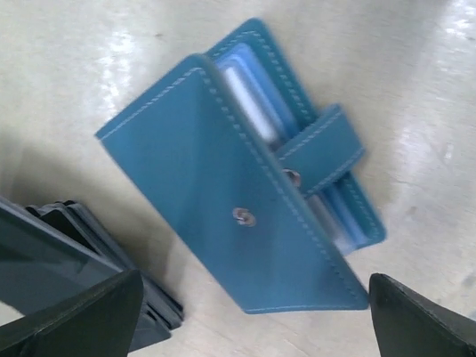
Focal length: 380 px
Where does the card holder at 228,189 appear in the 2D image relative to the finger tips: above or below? above
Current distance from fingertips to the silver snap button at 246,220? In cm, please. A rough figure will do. 3 cm
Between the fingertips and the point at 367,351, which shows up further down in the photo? the point at 367,351
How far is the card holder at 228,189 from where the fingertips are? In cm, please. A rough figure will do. 4 cm
